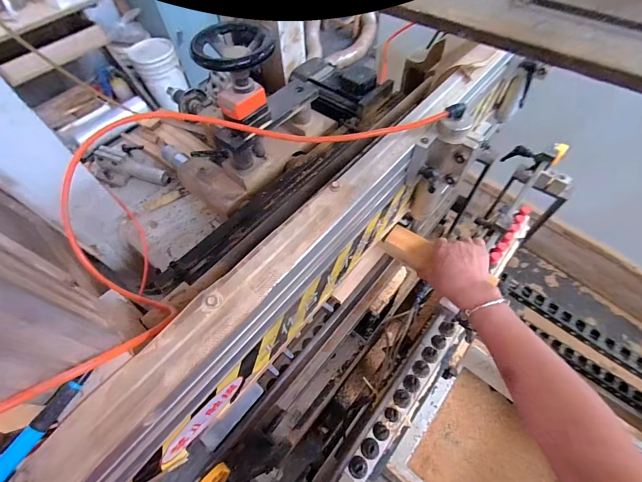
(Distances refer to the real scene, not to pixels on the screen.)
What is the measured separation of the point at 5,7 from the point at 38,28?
18.9cm

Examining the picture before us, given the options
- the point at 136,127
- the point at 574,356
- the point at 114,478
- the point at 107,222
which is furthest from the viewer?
the point at 574,356

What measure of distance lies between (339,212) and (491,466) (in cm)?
132.1

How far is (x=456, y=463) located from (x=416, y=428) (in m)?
0.193

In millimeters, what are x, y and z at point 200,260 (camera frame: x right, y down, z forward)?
(-205, 33, 524)

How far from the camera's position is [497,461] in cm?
113.0

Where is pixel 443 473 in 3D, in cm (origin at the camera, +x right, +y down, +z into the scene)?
(44.7, 84.7, 112.3)

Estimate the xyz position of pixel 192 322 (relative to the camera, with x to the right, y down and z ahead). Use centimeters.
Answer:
(-10.7, 6.8, 25.6)

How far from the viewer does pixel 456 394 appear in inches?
49.34

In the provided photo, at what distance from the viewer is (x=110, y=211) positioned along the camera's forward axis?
0.737 metres

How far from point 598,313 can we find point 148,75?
315.2 centimetres

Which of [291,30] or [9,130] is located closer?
[9,130]

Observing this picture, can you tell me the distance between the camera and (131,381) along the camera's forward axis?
23.4cm

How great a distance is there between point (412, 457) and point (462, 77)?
49.68 inches

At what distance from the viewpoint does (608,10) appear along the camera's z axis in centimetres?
17.4

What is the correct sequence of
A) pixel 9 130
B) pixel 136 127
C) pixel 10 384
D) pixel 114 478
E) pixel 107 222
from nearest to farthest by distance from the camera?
pixel 10 384
pixel 114 478
pixel 9 130
pixel 107 222
pixel 136 127

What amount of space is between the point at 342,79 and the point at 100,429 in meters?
0.718

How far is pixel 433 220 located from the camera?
2.539ft

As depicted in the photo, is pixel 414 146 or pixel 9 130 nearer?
pixel 414 146

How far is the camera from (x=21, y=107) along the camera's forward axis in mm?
526

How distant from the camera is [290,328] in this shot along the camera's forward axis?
38.9 centimetres

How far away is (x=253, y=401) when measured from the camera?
0.447m

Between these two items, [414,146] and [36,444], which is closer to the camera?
[36,444]
